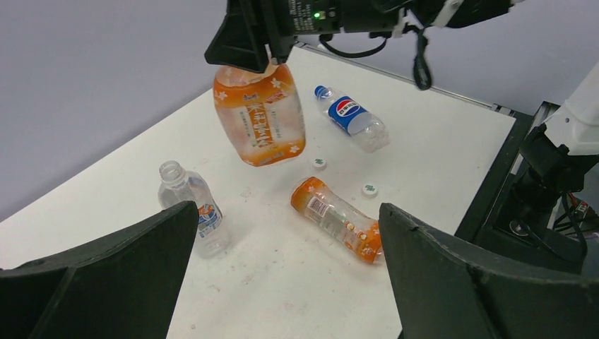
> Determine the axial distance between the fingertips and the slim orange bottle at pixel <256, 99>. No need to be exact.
213 millimeters.
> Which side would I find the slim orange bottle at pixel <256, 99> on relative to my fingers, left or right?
Left.
